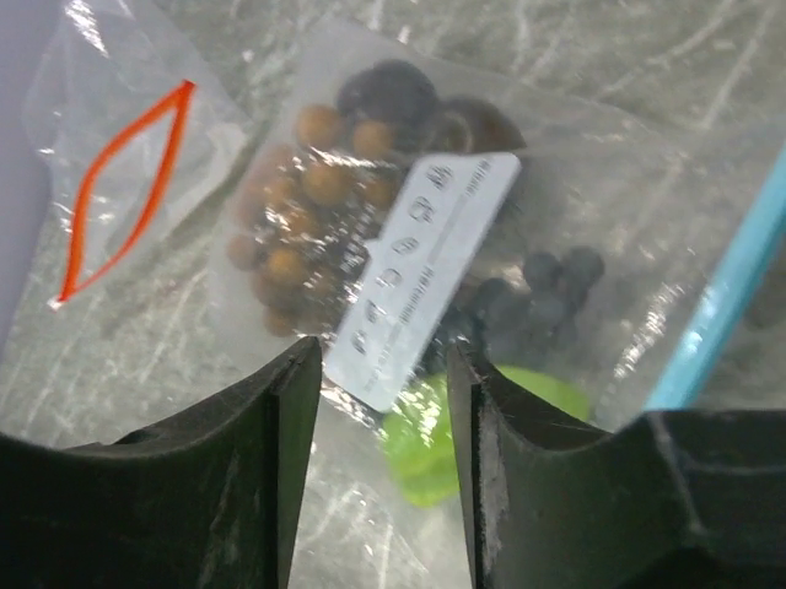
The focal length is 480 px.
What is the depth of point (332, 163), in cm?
23.4
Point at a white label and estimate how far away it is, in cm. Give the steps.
Pixel: (448, 201)
Opposite edges: (346, 389), (469, 156)
Apparent size = √((469 − 346)² + (389 − 156)²) = 263 px
Actual size ≈ 11.5 cm
Depth = focal length × actual size / apparent size = 480 × 11.5 / 263 = 21.0 cm
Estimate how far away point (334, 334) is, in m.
0.23
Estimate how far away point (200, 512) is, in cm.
6.1
